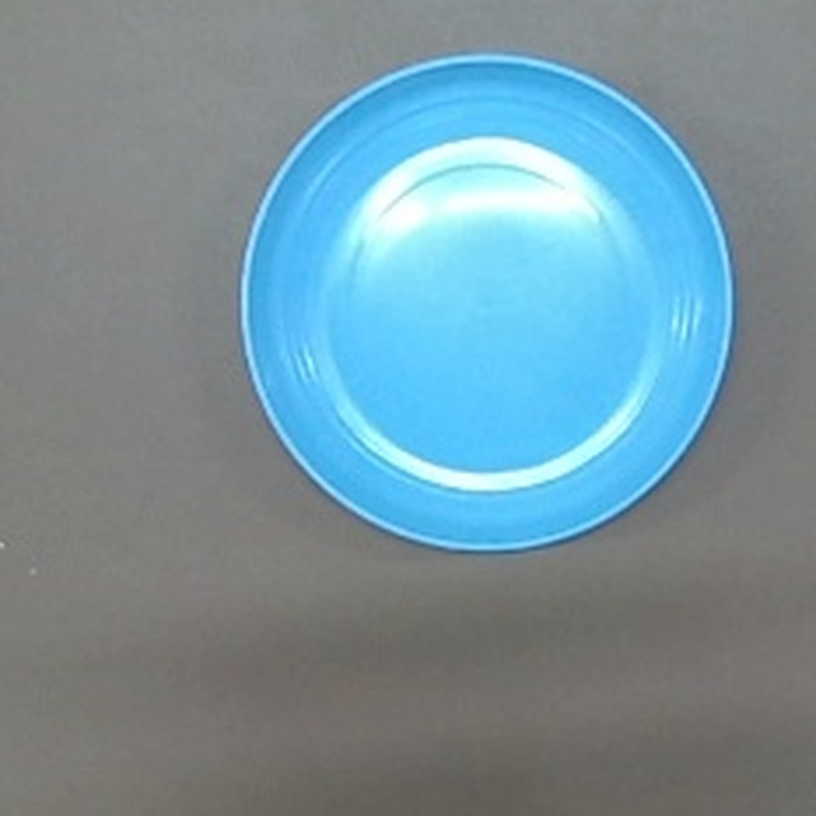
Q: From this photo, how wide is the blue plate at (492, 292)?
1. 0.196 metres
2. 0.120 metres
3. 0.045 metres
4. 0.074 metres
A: 1
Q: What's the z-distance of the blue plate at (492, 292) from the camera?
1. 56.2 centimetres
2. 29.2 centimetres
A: 1
